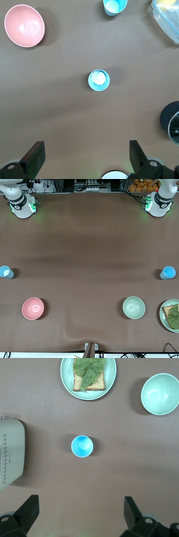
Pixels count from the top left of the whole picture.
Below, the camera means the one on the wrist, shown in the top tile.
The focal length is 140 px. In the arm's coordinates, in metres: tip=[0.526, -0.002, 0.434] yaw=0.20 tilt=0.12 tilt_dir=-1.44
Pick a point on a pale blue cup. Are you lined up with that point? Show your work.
Pale blue cup: pixel (98, 80)
Spot straight below the gripper: (94, 80)
Error right in the image ≈ 0.019 m
Error up in the image ≈ 0.001 m
Image right, in the arm's axes = (cos(yaw), sin(yaw)) = (cos(0.20), sin(0.20)) = (0.980, 0.199)
Image up, in the arm's axes = (-sin(yaw), cos(yaw)) = (-0.199, 0.980)
Move = error right · image right + error up · image up = 0.019 · (0.980, 0.199) + 0.001 · (-0.199, 0.980) = (0.018, 0.005) m
Target = tip + move = (0.526, -0.002) + (0.018, 0.005) = (0.544, 0.003) m
Length of the move = √(0.018² + 0.005²) = 0.019 m
Lined up (within 0.02 m)? 0.019 < 0.02, so yes
